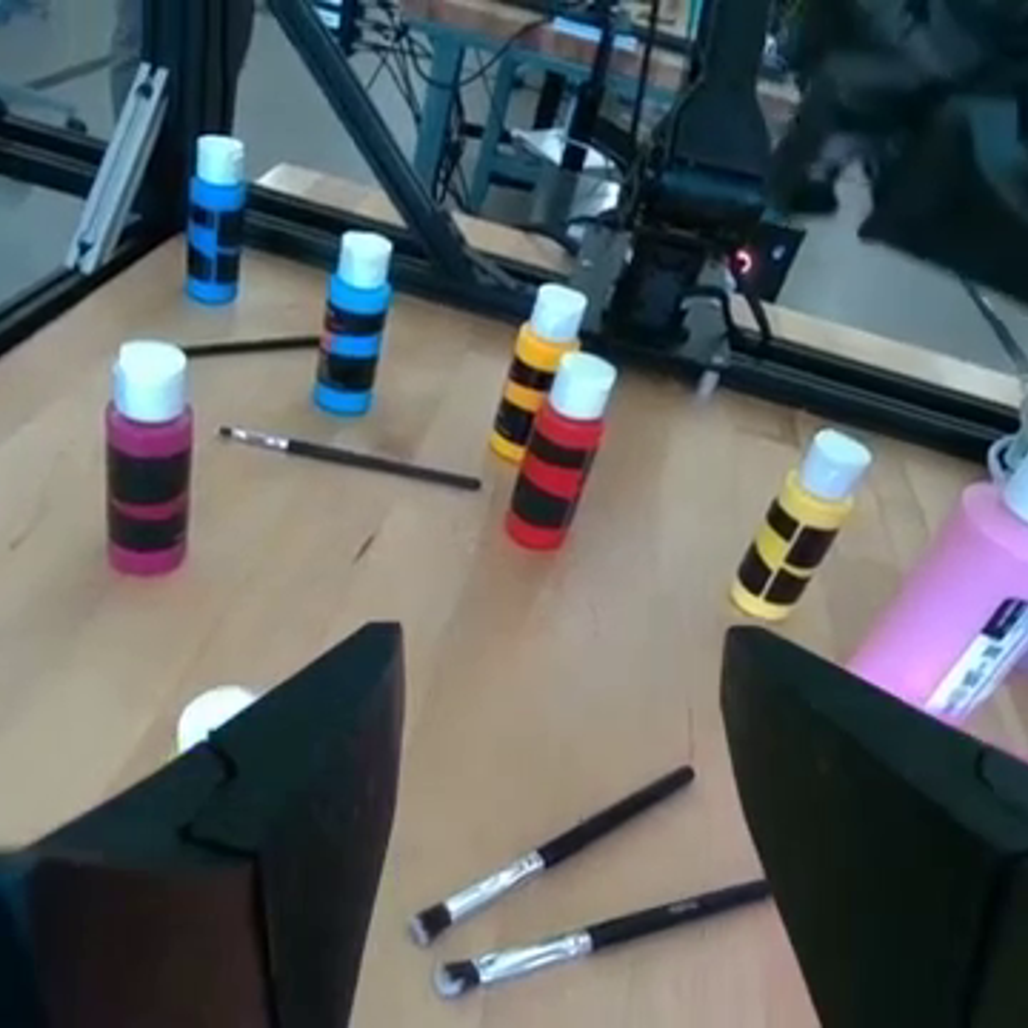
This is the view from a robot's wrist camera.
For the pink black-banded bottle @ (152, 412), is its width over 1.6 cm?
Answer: Yes
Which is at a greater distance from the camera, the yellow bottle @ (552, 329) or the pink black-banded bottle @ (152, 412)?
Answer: The more distant is the yellow bottle.
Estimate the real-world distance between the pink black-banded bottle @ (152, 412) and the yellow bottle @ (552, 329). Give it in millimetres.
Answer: I'd say 218 mm.
